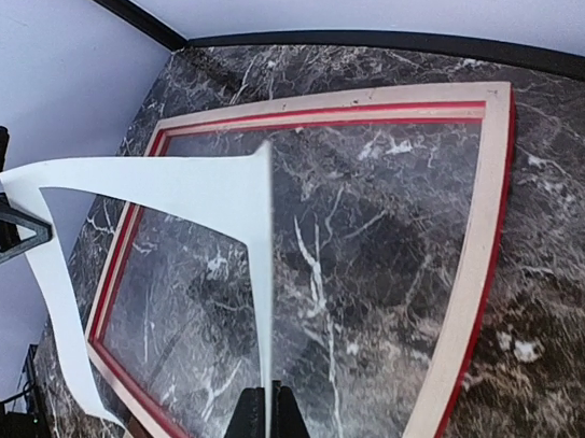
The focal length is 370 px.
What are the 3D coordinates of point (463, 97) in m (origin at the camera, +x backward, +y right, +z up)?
(-0.212, 0.111, 0.077)

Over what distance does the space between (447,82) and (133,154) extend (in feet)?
1.589

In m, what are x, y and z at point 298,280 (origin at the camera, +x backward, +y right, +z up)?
(-0.272, 0.005, -0.046)

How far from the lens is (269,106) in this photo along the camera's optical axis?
33.1 centimetres

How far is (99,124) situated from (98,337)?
392 mm

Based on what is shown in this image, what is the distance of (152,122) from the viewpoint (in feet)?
1.786

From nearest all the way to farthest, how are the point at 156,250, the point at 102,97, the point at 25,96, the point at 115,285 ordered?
the point at 156,250, the point at 115,285, the point at 25,96, the point at 102,97

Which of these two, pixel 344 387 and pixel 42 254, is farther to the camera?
pixel 42 254

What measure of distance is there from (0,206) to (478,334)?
16.45 inches

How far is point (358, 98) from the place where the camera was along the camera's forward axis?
0.268 meters

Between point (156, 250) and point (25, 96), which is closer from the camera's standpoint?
point (156, 250)

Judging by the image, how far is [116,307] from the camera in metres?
0.431

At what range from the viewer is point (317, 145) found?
304 millimetres

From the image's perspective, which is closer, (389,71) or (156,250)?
(389,71)

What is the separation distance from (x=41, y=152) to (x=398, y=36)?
1.967 feet

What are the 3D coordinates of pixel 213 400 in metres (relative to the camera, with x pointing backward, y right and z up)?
(-0.282, -0.065, -0.155)

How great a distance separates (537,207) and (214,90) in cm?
39.1

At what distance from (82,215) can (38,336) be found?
0.300 meters

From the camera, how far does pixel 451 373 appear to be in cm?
16.7

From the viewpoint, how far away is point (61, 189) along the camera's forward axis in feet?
1.915

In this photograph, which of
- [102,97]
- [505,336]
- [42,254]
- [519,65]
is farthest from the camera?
[102,97]

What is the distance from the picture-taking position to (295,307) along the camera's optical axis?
0.872ft

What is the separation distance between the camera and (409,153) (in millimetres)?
248
